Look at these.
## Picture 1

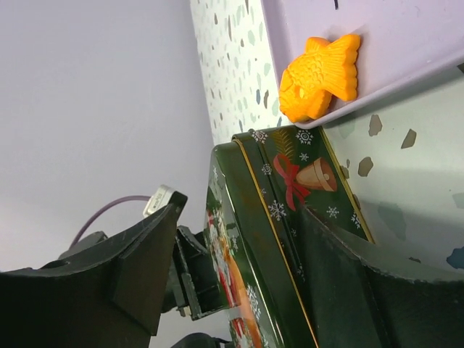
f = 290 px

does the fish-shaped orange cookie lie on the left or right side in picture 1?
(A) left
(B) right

(B)

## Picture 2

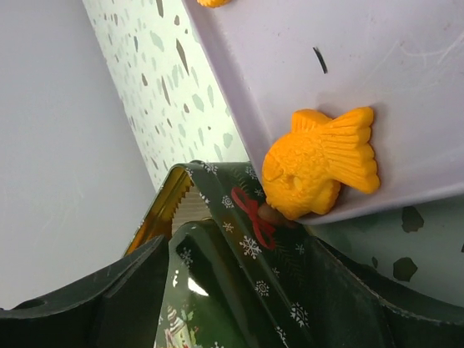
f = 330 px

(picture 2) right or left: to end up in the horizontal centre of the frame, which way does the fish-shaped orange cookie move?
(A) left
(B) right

(A)

